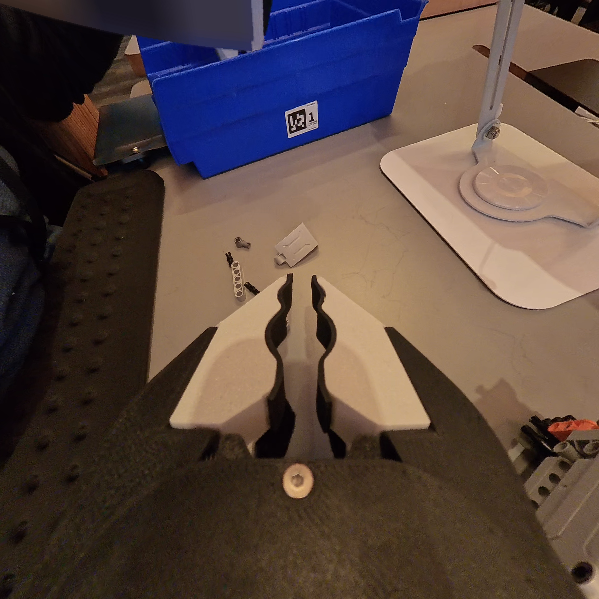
Checking: how far is the grey flat panel at <296, 245> from my camera right now?
[A] 0.943 m
[B] 0.468 m
[C] 0.232 m
Answer: C
Identify the one closer to the camera: the black studded mat at <102, 294> or the spot at pixel <172, 380>.
[A] the spot at pixel <172, 380>
[B] the black studded mat at <102, 294>
Answer: A
What's the distance to the spot at pixel <7, 401> from the camera position?
[A] 0.251 m
[B] 0.126 m
[C] 0.354 m
[D] 0.178 m
Answer: D
